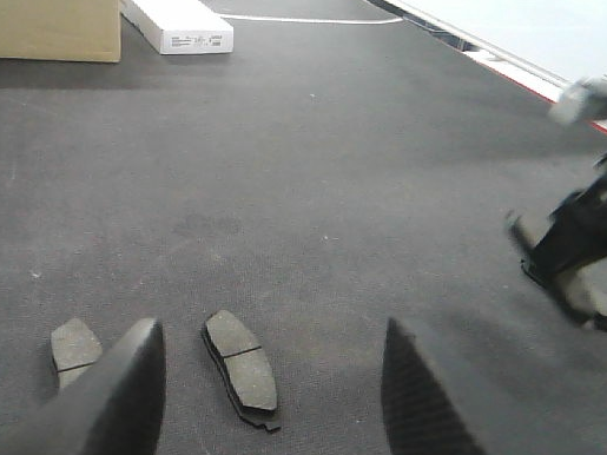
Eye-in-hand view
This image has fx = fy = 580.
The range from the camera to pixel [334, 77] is 106.2 cm.
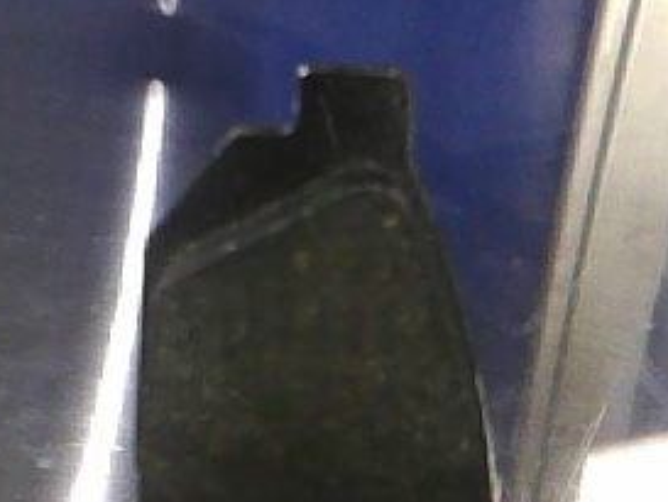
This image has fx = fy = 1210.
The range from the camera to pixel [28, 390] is 38.5 cm.
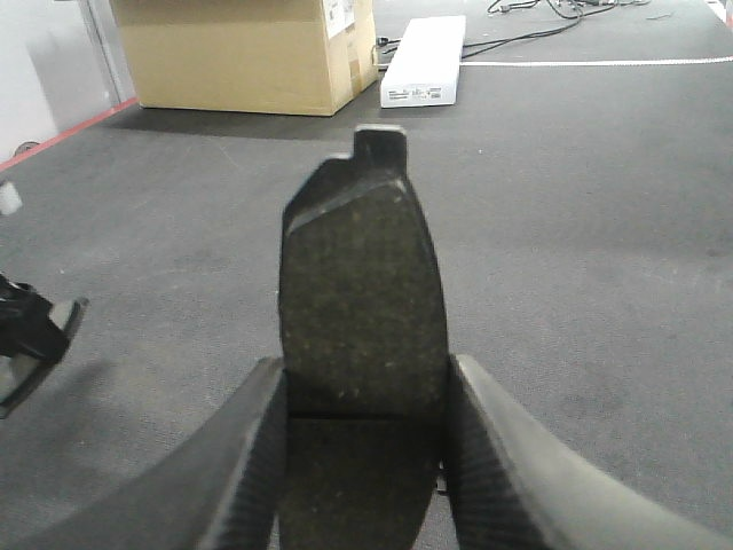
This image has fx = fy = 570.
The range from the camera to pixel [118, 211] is 81.3 cm.
